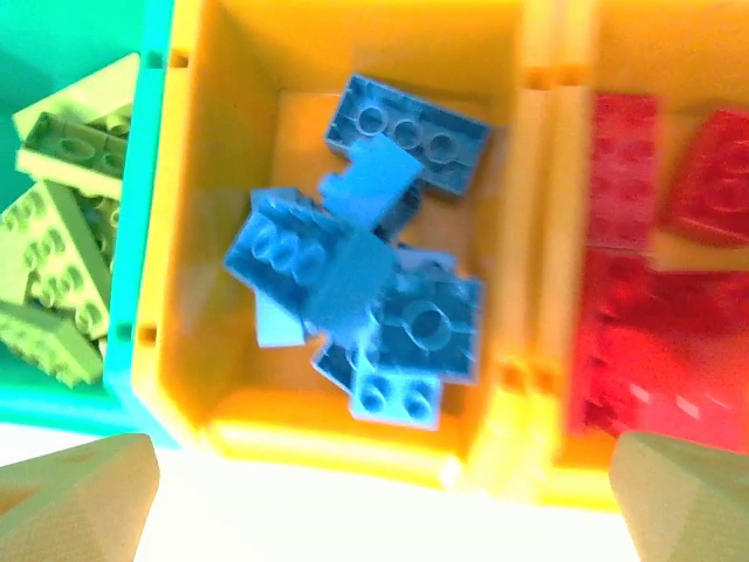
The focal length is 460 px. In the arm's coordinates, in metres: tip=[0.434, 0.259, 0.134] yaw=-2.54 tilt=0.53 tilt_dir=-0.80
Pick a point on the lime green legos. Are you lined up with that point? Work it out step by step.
Lime green legos: pixel (59, 224)
Going straight down, the gripper lands at: (401, 394)
Error right in the image ≈ -0.134 m
Error up in the image ≈ 0.064 m
Image right, in the arm's axes = (cos(yaw), sin(yaw)) = (cos(-2.54), sin(-2.54)) = (-0.824, -0.566)
Image up, in the arm's axes = (-sin(yaw), cos(yaw)) = (0.566, -0.824)
Move = error right × image right + error up × image up = -0.134 × (-0.824, -0.566) + 0.064 × (0.566, -0.824) = (0.147, 0.023) m
Target = tip + move = (0.434, 0.259) + (0.147, 0.023) = (0.581, 0.282) m
Distance to move = √(0.147² + 0.023²) = 0.149 m
Lined up (within 0.02 m)? 0.149 ≥ 0.02, so no
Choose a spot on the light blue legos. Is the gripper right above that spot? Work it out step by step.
Light blue legos: pixel (375, 294)
Going straight down, the gripper lands at: (401, 394)
Error right in the image ≈ -0.006 m
Error up in the image ≈ 0.035 m
Image right, in the arm's axes = (cos(yaw), sin(yaw)) = (cos(-2.54), sin(-2.54)) = (-0.824, -0.566)
Image up, in the arm's axes = (-sin(yaw), cos(yaw)) = (0.566, -0.824)
Move = error right × image right + error up × image up = -0.006 × (-0.824, -0.566) + 0.035 × (0.566, -0.824) = (0.025, -0.025) m
Target = tip + move = (0.434, 0.259) + (0.025, -0.025) = (0.459, 0.234) m
Distance to move = √(0.025² + (-0.025)²) = 0.035 m
Lined up (within 0.02 m)? 0.035 ≥ 0.02, so no
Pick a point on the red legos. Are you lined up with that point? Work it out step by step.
Red legos: pixel (667, 294)
Going straight down, the gripper lands at: (401, 394)
Error right in the image ≈ 0.097 m
Error up in the image ≈ 0.035 m
Image right, in the arm's axes = (cos(yaw), sin(yaw)) = (cos(-2.54), sin(-2.54)) = (-0.824, -0.566)
Image up, in the arm's axes = (-sin(yaw), cos(yaw)) = (0.566, -0.824)
Move = error right × image right + error up × image up = 0.097 × (-0.824, -0.566) + 0.035 × (0.566, -0.824) = (-0.060, -0.084) m
Target = tip + move = (0.434, 0.259) + (-0.060, -0.084) = (0.374, 0.175) m
Distance to move = √((-0.060)² + (-0.084)²) = 0.103 m
Lined up (within 0.02 m)? 0.103 ≥ 0.02, so no
